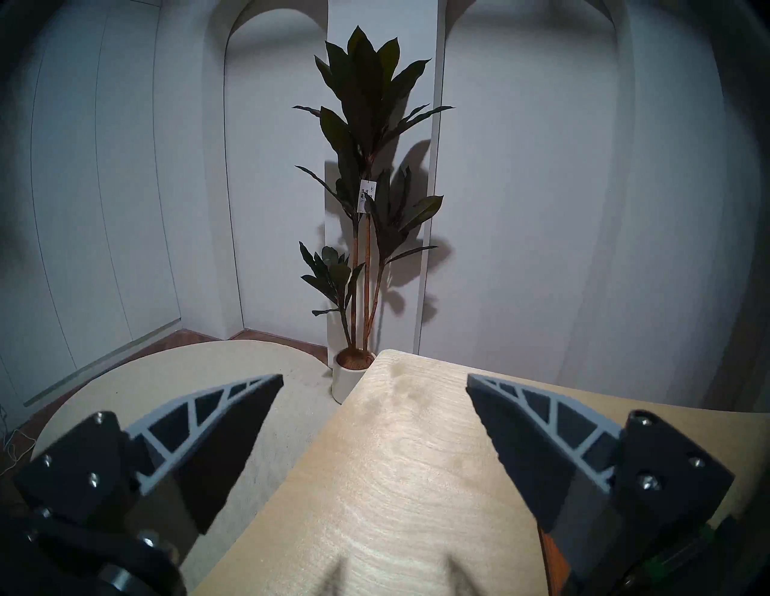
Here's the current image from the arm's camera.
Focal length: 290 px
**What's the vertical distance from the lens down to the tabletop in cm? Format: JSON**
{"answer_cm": 28.0}

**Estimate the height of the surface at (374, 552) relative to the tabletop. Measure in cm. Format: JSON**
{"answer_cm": 0.0}

